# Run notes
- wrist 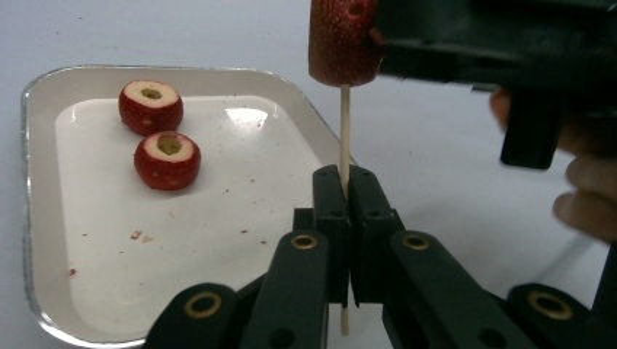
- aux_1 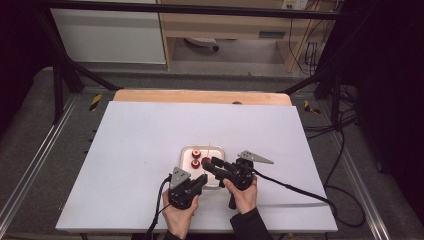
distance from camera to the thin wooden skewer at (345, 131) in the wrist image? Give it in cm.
8.6 centimeters, roughly.
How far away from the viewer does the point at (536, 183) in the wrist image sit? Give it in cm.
Roughly 29.0 centimeters.
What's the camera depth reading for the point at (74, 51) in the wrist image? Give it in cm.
Roughly 20.0 centimeters from the viewpoint.
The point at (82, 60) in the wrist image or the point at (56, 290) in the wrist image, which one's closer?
Pretty sure it's the point at (56, 290) in the wrist image.
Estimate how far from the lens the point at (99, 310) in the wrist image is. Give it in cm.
Somewhere near 11.0 centimeters.
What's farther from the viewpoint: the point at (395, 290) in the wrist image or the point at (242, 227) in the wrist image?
Farther: the point at (242, 227) in the wrist image
